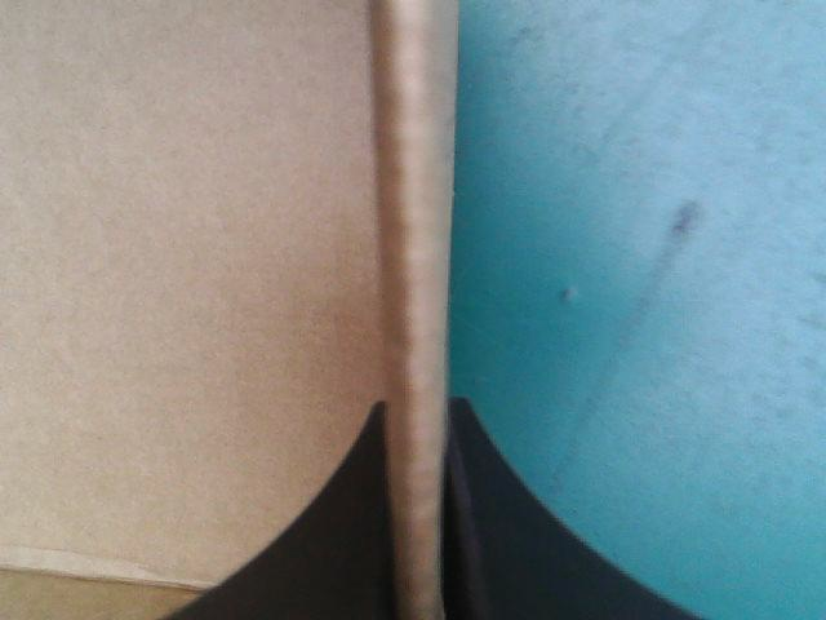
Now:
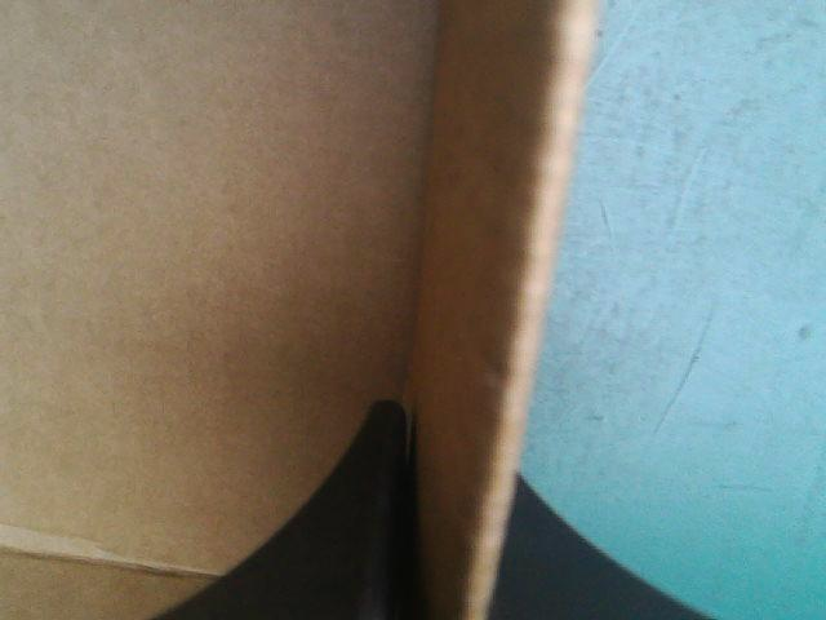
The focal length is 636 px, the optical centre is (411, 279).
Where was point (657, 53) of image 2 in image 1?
out of view
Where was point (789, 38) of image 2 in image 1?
out of view
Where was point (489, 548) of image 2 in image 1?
on the gripper
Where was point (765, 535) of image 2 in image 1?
hidden
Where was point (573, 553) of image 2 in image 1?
on the gripper
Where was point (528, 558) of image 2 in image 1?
on the gripper
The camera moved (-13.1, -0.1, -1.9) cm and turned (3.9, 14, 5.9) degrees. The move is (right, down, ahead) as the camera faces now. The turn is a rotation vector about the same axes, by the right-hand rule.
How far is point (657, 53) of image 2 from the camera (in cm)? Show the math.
Match in image 1: out of view, so can't triangulate
Estimated depth ~ 20.6 cm
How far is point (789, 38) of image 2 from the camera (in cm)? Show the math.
Match in image 1: out of view, so can't triangulate
Estimated depth ~ 20.8 cm
